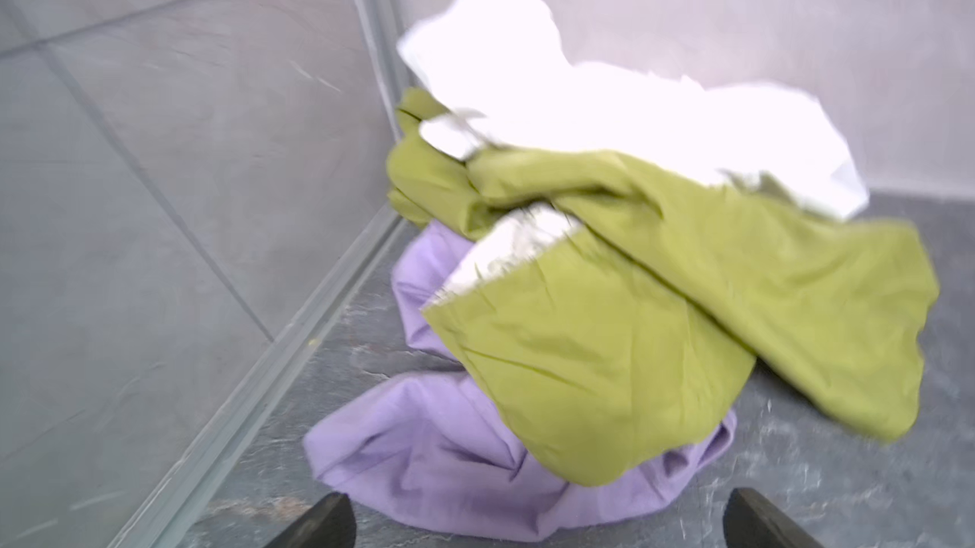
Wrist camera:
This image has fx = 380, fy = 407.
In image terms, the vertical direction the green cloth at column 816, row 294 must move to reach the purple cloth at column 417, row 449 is down.
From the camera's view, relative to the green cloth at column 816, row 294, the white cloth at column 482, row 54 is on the left.
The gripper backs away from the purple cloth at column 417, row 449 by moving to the right.
